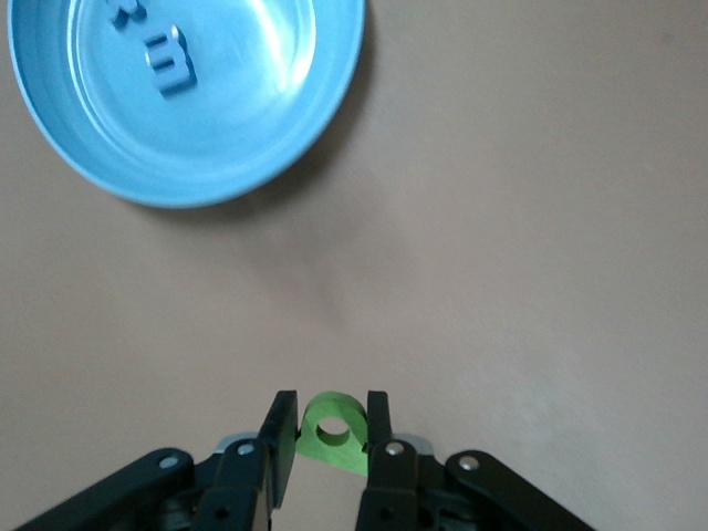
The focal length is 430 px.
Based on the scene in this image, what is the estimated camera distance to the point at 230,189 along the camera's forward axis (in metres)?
0.22

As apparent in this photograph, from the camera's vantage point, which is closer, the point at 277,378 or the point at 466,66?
the point at 466,66

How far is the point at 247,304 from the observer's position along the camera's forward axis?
0.26 metres

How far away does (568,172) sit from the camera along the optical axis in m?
0.23

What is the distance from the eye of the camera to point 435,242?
241 mm

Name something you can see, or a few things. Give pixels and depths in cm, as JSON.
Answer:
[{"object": "blue letter", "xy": [172, 62], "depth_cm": 24.5}, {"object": "blue plate", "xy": [266, 122], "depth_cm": 24.1}, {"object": "green letter", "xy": [335, 440], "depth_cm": 15.4}]

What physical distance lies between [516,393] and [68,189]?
29.6 centimetres

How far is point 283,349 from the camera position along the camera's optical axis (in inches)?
10.03

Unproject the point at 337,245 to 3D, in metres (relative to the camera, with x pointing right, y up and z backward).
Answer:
(-0.011, 0.014, -0.247)

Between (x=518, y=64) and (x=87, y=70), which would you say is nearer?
(x=518, y=64)

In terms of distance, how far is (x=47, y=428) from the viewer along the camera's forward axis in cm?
27.7

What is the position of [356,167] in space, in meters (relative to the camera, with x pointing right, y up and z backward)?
(0.000, 0.058, -0.243)

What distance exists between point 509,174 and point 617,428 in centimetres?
15.3

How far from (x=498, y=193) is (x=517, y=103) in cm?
4.9

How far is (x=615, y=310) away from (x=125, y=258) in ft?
0.94

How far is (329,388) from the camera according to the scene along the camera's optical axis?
0.25 metres

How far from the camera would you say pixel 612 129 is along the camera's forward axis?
227mm
